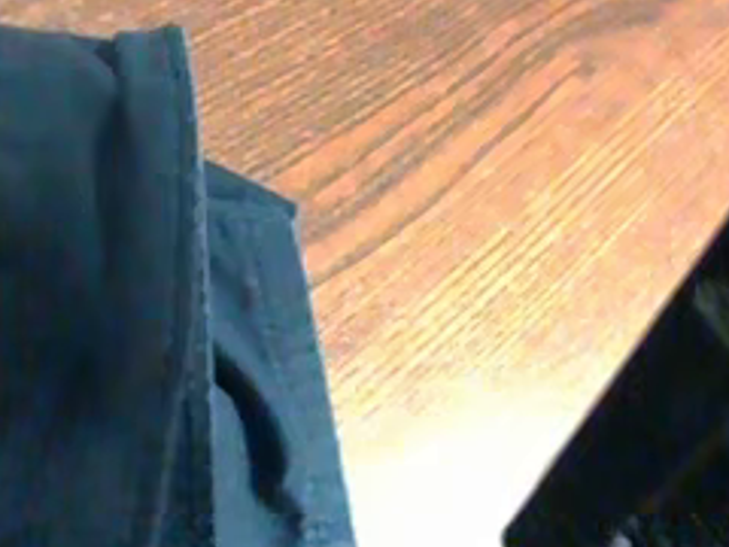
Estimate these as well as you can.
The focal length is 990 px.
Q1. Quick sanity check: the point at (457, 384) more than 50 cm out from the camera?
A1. no

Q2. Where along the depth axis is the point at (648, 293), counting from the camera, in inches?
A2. Around 11 in.

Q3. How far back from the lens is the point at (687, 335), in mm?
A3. Maybe 83 mm.

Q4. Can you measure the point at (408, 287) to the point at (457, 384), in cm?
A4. The distance is about 3 cm.

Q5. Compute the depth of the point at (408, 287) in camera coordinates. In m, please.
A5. Looks like 0.25 m.

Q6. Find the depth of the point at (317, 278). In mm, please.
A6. 235 mm or so.

